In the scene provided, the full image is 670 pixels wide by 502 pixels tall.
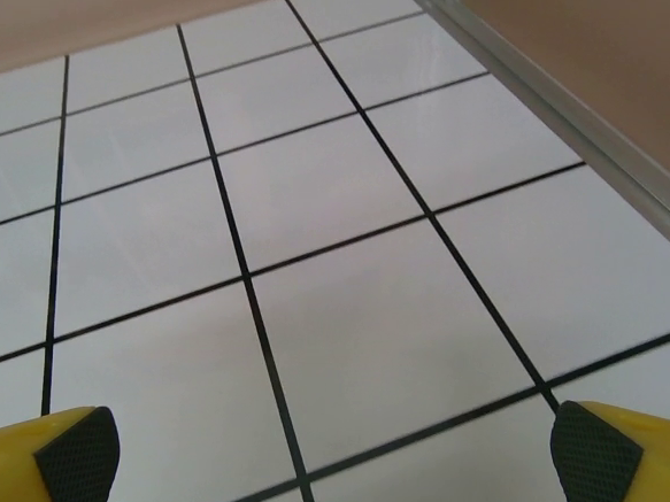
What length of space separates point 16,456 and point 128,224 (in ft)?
0.69

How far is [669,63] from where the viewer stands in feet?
0.90

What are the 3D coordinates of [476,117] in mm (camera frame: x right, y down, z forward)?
(88, -83, 287)

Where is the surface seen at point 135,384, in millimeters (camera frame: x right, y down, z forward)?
(-89, 59, 197)

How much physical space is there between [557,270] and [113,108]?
12.50 inches

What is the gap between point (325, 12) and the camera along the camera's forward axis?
0.39 m

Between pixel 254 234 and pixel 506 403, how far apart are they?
147mm

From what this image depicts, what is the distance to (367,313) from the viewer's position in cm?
20.9

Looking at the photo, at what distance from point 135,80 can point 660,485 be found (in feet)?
1.29

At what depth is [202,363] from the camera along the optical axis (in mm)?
201

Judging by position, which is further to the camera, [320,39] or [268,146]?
[320,39]

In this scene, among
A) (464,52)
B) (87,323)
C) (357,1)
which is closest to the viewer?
(87,323)

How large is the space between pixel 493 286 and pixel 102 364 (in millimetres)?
184

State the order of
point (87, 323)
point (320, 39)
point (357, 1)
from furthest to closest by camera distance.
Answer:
point (357, 1) → point (320, 39) → point (87, 323)

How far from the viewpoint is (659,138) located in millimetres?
263

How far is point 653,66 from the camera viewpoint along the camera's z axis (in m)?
0.28

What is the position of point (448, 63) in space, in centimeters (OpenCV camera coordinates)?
(8.1, -13.3, 32.6)

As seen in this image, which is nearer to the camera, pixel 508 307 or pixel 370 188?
pixel 508 307

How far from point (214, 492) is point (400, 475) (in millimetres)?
70

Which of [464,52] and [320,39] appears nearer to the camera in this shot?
[464,52]

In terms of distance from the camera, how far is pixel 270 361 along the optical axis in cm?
19.8

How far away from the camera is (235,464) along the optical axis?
173 millimetres

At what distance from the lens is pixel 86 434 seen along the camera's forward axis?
0.08 meters
